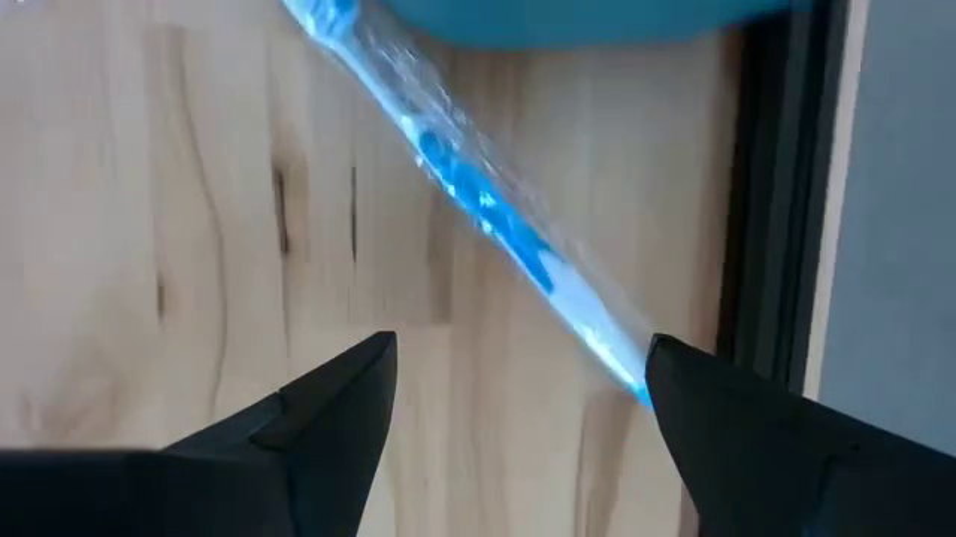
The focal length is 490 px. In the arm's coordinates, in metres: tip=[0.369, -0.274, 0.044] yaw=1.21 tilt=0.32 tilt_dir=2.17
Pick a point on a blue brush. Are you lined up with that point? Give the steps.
Blue brush: pixel (501, 224)
Going straight down, the gripper lands at: (482, 312)
Offset right in the picture ≈ 0.005 m
Offset up in the picture ≈ 0.029 m
Picture right, in the arm's axes = (cos(yaw), sin(yaw)) = (cos(1.21), sin(1.21)) = (0.353, 0.936)
Picture up, in the arm's axes = (-sin(yaw), cos(yaw)) = (-0.936, 0.353)
Move = offset right × picture right + offset up × picture up = 0.005 × (0.353, 0.936) + 0.029 × (-0.936, 0.353) = (-0.025, 0.015) m
Target = tip + move = (0.369, -0.274) + (-0.025, 0.015) = (0.344, -0.259) m
Length of the move = √((-0.025)² + 0.015²) = 0.029 m
Lined up (within 0.02 m)? 0.029 ≥ 0.02, so no
